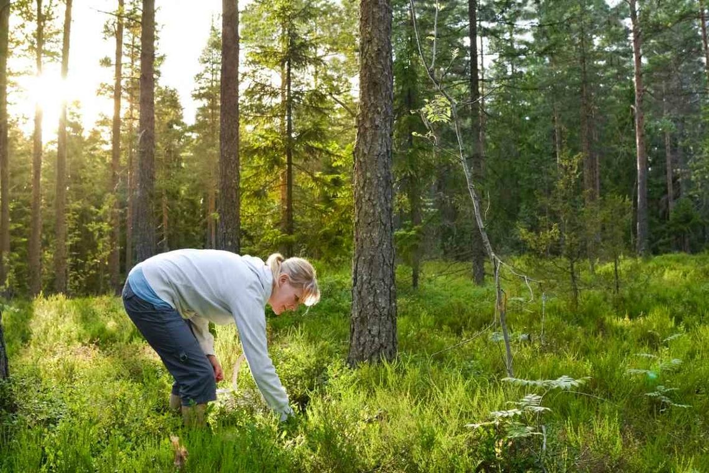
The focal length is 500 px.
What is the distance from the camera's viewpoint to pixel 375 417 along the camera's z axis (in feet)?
10.9

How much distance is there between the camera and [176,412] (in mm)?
3738

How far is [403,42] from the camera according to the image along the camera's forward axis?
12.7 metres

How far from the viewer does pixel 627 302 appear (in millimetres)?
8422

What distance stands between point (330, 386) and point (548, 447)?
1.95m

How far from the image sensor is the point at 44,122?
59.1 feet

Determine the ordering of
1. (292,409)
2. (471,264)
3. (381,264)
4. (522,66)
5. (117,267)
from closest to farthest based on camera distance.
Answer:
(292,409)
(381,264)
(471,264)
(117,267)
(522,66)

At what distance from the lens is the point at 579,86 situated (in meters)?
26.1

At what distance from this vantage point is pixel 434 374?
4.43 meters

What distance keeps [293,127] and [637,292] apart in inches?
313

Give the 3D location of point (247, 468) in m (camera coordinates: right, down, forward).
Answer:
(-0.57, 1.24, 2.65)

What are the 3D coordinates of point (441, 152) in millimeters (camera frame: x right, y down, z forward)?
(2113, -2053, 12070)

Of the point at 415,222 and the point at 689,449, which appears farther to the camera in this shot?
the point at 415,222

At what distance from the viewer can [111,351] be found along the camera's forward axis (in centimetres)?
583

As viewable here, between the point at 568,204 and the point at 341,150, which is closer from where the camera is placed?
the point at 568,204

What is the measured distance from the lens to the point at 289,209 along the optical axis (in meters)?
11.4

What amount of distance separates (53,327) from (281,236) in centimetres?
500

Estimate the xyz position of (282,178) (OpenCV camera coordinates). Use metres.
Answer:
(-1.69, -1.35, 11.65)

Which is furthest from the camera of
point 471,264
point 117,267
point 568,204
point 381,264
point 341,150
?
point 117,267

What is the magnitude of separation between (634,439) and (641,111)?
58.3 feet

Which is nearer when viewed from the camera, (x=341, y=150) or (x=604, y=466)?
(x=604, y=466)

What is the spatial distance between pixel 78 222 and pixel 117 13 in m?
22.1

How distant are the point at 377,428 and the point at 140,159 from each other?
1039cm
